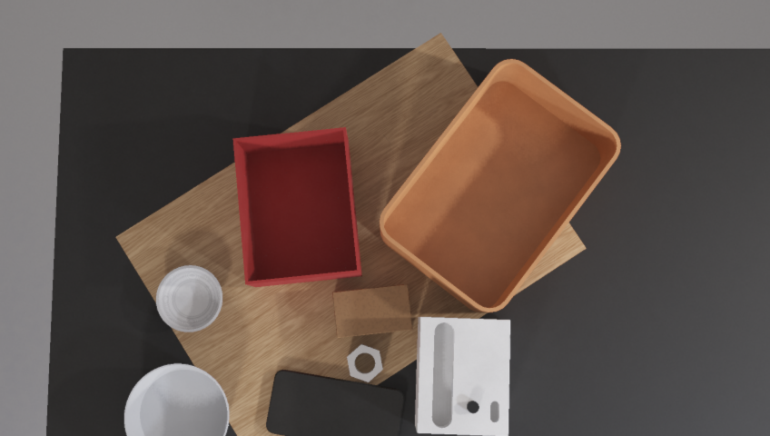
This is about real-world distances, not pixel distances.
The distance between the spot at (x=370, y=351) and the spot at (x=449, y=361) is 9.8 cm.
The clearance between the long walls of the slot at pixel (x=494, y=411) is 1.0 cm.
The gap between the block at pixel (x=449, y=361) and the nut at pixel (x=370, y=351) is 4.0 cm.
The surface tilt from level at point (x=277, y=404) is 0°.
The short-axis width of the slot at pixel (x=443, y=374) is 2.2 cm.
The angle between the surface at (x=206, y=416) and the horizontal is 0°.
